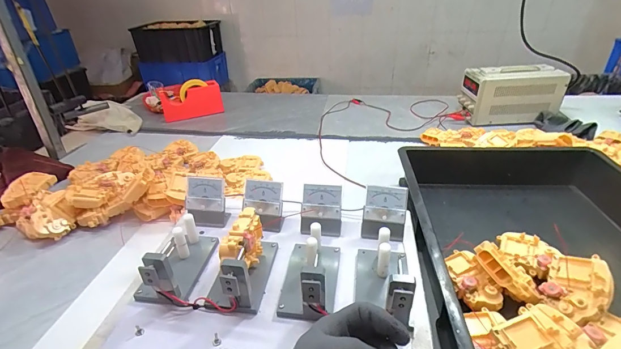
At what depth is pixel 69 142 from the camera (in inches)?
41.94

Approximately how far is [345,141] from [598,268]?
0.66m

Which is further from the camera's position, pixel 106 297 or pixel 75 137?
pixel 75 137

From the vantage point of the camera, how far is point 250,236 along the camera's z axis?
0.41 m

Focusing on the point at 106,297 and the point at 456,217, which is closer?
the point at 106,297

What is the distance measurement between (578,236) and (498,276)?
26.0 cm

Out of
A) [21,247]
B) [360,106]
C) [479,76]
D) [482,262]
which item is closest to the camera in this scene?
[482,262]

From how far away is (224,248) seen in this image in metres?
0.40

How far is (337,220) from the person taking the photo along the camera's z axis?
1.696ft

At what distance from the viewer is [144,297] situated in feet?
1.39

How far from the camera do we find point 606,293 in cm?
42.8

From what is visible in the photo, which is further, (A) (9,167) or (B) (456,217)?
(A) (9,167)

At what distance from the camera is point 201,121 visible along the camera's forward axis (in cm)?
113.5

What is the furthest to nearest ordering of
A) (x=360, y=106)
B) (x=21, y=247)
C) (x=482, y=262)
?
(x=360, y=106), (x=21, y=247), (x=482, y=262)

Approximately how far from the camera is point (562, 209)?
666 mm

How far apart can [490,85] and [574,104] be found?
1.512 feet

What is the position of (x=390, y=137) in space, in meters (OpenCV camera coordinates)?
(0.243, -0.111, 1.002)

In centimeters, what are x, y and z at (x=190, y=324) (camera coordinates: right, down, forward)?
(-14.5, 18.1, 39.6)

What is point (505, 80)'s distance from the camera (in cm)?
98.2

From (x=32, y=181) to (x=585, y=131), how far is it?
1405mm

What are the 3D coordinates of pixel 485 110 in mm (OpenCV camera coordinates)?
(550, -202, 1029)

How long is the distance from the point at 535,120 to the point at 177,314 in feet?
3.73

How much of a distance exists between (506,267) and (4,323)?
738mm
